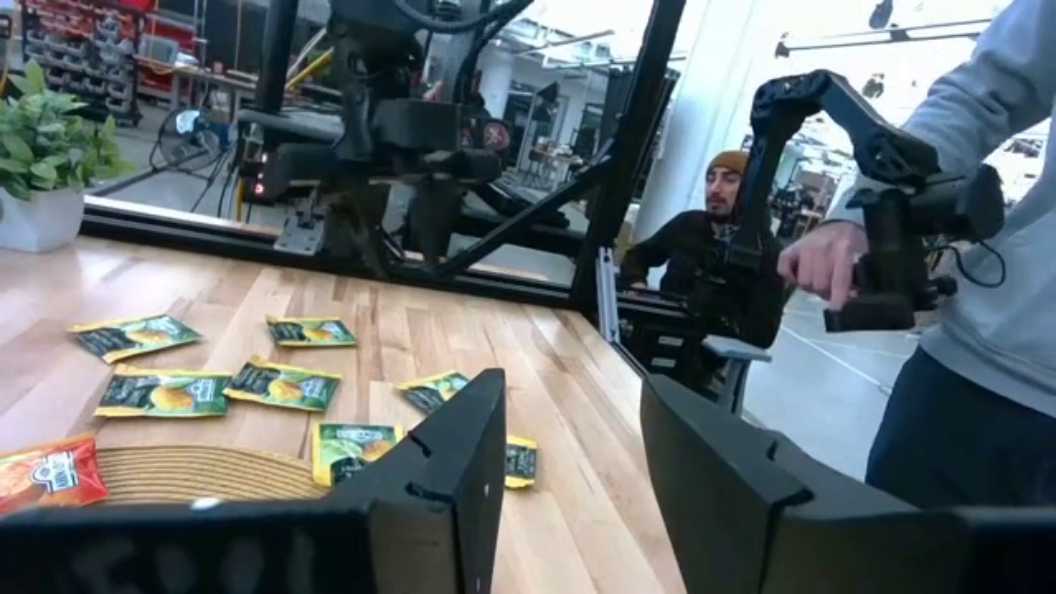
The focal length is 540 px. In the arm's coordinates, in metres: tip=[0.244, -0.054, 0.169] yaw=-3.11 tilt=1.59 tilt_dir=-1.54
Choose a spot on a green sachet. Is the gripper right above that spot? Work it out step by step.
Green sachet: at (269, 381)
Going straight down, the gripper lands: below the image
Error right in the image ≈ -0.182 m
Error up in the image ≈ 0.300 m
Image right, in the arm's axes = (cos(yaw), sin(yaw)) = (cos(-3.11), sin(-3.11)) = (-1.000, -0.032)
Image up, in the arm's axes = (-sin(yaw), cos(yaw)) = (0.032, -1.000)
Move = error right × image right + error up × image up = -0.182 × (-1.000, -0.032) + 0.300 × (0.032, -1.000) = (0.192, -0.294) m
Target = tip + move = (0.244, -0.054) + (0.192, -0.294) = (0.436, -0.348) m
Length of the move = √(0.192² + (-0.294)²) = 0.351 m
Lined up (within 0.02 m)? 0.351 ≥ 0.02, so no
